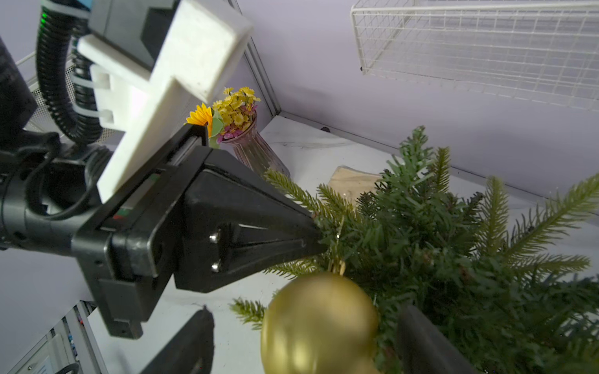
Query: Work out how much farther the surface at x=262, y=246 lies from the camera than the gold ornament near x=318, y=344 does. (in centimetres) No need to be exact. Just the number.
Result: 5
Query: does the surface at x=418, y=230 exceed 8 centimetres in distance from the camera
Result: Yes.
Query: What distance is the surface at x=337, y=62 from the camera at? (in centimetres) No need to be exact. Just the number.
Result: 59
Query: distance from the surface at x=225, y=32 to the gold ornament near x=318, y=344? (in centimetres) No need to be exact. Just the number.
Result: 11
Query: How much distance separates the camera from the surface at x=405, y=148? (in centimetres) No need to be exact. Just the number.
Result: 15
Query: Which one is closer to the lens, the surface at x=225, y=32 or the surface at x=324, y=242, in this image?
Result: surface at x=225, y=32
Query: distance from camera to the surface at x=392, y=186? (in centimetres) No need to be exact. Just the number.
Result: 16
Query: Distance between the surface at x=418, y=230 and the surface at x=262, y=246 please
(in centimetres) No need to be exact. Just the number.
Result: 9
